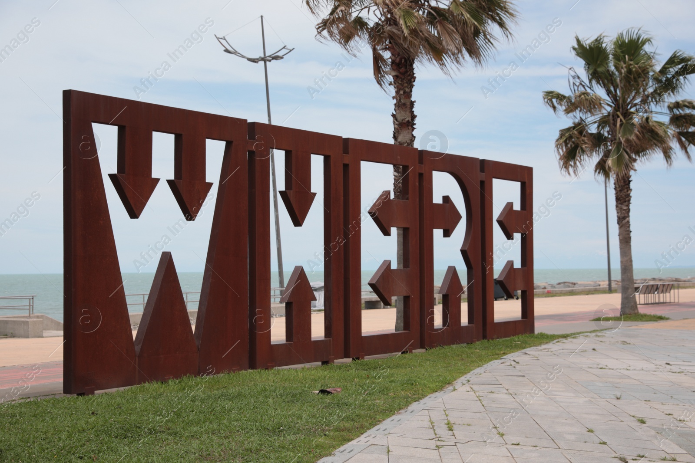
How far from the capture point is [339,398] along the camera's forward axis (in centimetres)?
683

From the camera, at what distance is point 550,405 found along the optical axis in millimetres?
6613

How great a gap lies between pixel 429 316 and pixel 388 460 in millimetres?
6937

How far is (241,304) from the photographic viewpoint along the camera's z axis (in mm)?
8664

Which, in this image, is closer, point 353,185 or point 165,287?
point 165,287

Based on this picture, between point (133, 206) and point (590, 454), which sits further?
point (133, 206)

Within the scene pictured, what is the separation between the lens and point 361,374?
28.2ft

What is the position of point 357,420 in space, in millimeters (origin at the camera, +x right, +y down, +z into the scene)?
(94, 1815, 5914)

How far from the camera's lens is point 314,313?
22422 mm

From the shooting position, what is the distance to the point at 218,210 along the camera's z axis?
336 inches

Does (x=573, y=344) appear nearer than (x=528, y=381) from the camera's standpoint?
No

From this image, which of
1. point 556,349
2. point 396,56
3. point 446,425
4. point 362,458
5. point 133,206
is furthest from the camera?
point 396,56

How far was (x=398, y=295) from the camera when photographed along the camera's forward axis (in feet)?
35.7

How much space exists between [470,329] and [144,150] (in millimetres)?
7443

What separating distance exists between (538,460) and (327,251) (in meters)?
5.60

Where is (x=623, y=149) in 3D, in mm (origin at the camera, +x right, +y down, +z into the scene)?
(7774, -2300, 17375)

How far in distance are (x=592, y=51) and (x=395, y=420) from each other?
14919 millimetres

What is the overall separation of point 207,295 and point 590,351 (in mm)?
6790

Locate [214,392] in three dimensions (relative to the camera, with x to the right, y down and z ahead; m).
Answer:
(-1.50, 1.82, 6.94)

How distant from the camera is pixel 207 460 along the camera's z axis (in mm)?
4652

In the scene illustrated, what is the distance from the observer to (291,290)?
30.1 ft

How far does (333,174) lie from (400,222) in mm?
1660

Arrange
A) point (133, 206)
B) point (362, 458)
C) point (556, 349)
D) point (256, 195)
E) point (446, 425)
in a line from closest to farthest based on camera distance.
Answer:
point (362, 458) < point (446, 425) < point (133, 206) < point (256, 195) < point (556, 349)
